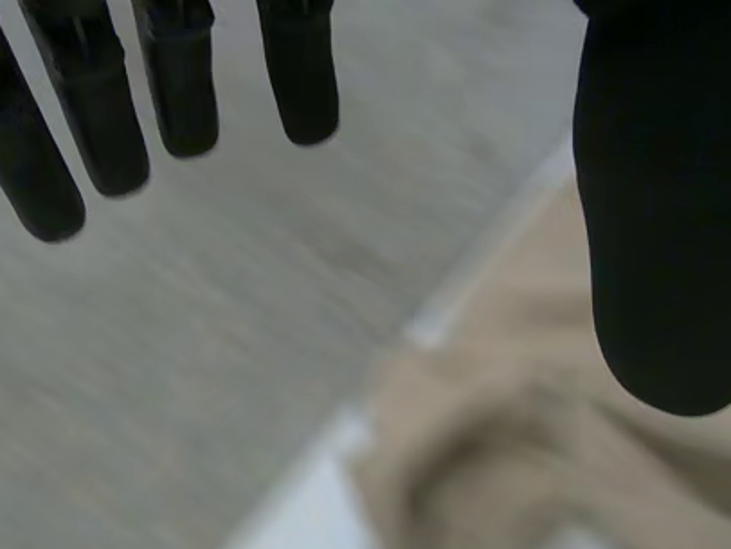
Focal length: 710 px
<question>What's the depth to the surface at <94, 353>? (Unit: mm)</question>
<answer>635 mm</answer>
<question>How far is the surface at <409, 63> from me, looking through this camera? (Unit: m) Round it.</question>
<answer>0.75 m</answer>
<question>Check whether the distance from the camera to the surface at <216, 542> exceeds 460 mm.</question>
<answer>yes</answer>
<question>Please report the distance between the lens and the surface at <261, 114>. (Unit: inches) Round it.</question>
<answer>27 in</answer>
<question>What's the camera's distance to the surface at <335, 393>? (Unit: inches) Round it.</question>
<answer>28 in</answer>
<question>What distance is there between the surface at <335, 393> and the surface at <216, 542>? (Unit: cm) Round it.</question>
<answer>19 cm</answer>
